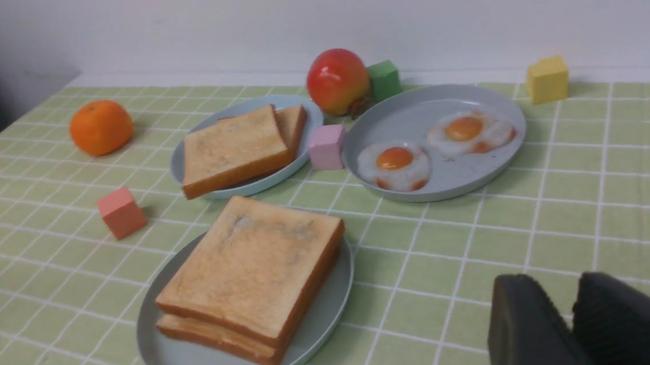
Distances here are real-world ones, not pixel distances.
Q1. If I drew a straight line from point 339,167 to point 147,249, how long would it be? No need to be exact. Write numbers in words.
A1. Two hundred fifteen millimetres.

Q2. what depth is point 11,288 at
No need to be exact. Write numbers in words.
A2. Five hundred fifty millimetres.

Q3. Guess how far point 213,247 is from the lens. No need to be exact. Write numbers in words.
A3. Four hundred forty-five millimetres.

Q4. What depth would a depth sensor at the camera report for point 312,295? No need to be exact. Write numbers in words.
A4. Four hundred twenty millimetres.

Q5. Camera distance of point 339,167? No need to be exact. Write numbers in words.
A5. Five hundred fifty-five millimetres.

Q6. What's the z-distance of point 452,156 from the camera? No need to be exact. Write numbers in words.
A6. Five hundred eighteen millimetres.

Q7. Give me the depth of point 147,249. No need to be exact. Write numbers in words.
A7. Five hundred forty millimetres.

